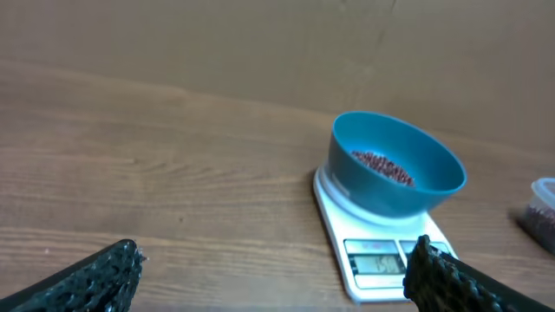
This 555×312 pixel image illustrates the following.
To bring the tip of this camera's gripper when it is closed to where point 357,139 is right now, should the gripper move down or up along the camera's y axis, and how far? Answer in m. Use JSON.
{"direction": "up", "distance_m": 0.060}

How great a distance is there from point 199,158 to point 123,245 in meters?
0.327

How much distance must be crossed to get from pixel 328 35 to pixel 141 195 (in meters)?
0.446

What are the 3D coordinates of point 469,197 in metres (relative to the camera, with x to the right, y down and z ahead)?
(0.336, 0.071, 0.491)

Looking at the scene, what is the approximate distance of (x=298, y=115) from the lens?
1.958 feet

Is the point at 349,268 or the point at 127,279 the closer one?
the point at 127,279

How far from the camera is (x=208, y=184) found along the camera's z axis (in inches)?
14.42

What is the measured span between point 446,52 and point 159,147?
605 millimetres

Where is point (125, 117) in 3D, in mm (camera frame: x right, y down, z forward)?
(-243, -63, 446)

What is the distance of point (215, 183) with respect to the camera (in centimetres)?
37.1

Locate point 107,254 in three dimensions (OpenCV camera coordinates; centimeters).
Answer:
(-4.8, 2.8, 7.9)

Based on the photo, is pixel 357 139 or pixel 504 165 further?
pixel 504 165

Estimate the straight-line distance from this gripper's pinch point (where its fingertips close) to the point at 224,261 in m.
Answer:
0.207

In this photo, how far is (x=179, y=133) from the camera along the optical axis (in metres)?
0.443

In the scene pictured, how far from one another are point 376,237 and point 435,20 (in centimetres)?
47.8

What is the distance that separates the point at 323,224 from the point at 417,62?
0.456 metres

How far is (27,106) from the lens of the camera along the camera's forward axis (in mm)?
413

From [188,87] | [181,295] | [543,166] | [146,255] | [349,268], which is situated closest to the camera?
[181,295]

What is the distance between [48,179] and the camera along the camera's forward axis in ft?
1.025

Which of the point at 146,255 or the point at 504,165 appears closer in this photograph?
the point at 146,255

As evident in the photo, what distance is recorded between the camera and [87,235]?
0.271 m

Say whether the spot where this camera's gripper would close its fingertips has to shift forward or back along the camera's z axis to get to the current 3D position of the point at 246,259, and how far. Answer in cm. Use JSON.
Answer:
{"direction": "forward", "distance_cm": 19.4}

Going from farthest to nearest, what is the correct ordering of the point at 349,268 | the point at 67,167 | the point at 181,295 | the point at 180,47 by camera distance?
the point at 180,47 > the point at 67,167 > the point at 349,268 > the point at 181,295

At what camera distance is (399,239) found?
333 mm

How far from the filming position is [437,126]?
0.713m

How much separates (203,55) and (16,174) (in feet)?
1.163

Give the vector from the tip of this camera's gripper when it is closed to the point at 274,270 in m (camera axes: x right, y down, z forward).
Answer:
(-0.003, 0.083, 0.192)
